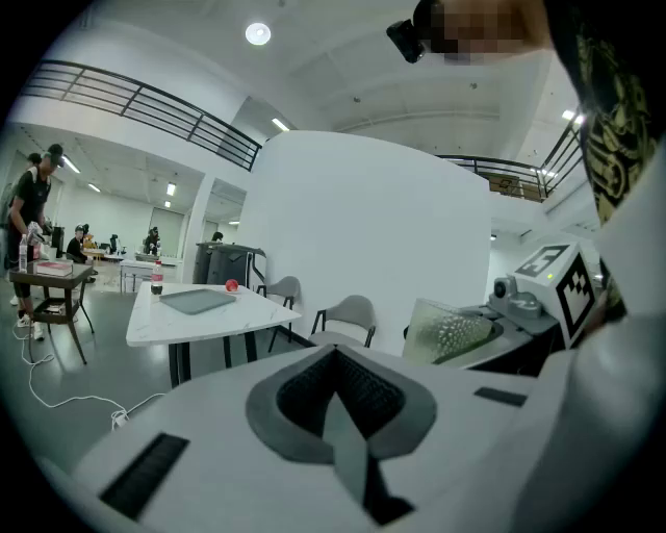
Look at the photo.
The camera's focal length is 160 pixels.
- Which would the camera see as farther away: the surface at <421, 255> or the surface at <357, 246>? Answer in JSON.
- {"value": "surface at <357, 246>"}
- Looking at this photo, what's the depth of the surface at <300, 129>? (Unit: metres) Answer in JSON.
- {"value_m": 3.66}
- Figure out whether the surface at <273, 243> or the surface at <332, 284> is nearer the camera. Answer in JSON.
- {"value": "surface at <332, 284>"}
